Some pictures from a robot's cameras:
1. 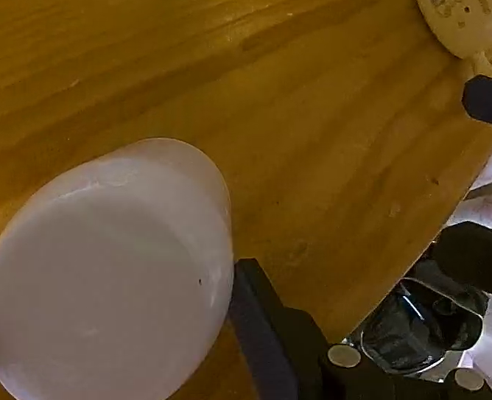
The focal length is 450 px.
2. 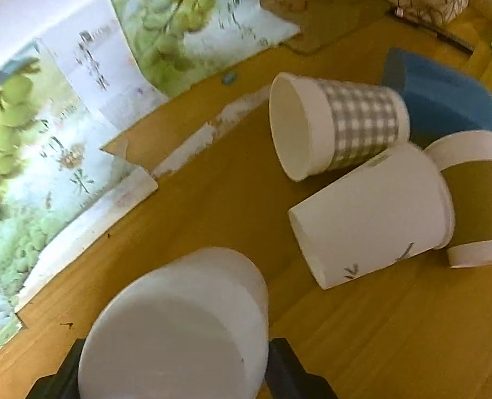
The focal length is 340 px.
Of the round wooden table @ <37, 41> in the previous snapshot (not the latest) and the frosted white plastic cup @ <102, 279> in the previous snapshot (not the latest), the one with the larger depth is the round wooden table.
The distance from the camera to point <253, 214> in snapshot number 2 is 230 mm.
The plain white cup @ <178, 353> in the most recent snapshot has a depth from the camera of 71 mm.
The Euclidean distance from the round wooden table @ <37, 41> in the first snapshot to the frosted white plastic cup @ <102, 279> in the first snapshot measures 162 mm.
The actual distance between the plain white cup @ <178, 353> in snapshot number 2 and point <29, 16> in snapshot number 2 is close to 219 mm.
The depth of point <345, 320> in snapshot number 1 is 238 mm.
